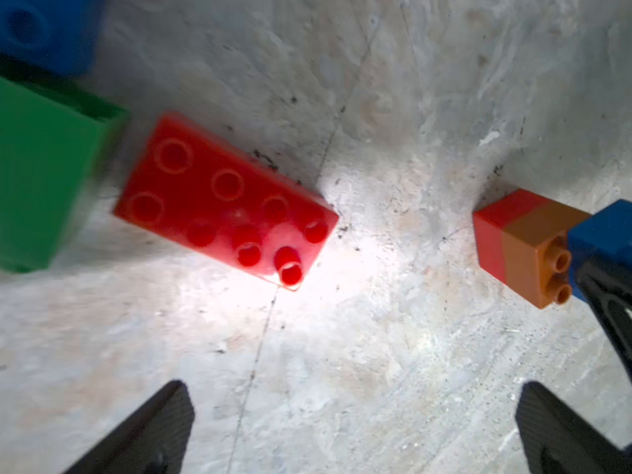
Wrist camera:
If the robot exchanged the positions of the blue lego brick near (625, 233) and the green brick near (8, 137), would the blue lego brick near (625, 233) appear on the right or left of the green brick near (8, 137)?
A. left B. right
A. left
To push the green brick near (8, 137) toward the blue lego brick near (625, 233), which side of the green brick near (8, 137) does my hand go on, left or right, from the camera's view?
A. right B. left
B. left
If the blue lego brick near (625, 233) and the green brick near (8, 137) were lined up directly in front of the lens without changing how far each is from it, which would stay fully visible, the blue lego brick near (625, 233) or the green brick near (8, 137)?
A. the green brick B. the blue lego brick
A. the green brick
If they were matching objects, which would take up fewer pixels in this wrist-camera shot, the green brick near (8, 137) or the blue lego brick near (625, 233)?
A. the blue lego brick B. the green brick
A. the blue lego brick
